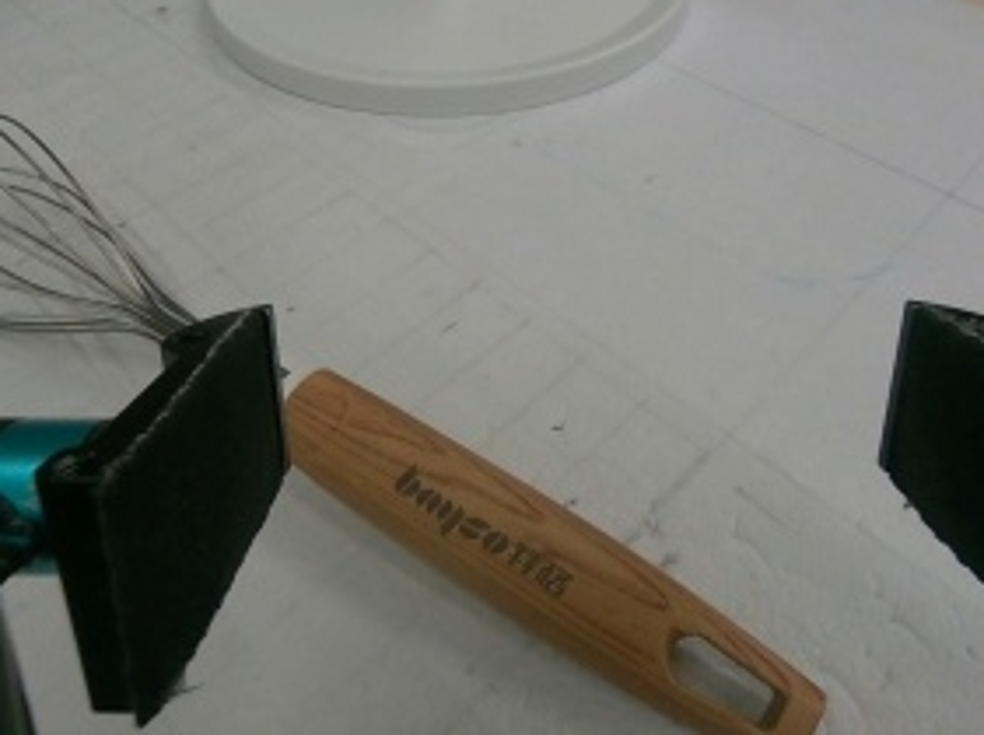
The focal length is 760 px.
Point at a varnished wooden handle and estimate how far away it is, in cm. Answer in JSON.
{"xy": [463, 516], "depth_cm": 14.4}
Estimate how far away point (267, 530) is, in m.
0.160
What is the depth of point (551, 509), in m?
0.147
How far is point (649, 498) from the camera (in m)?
0.164
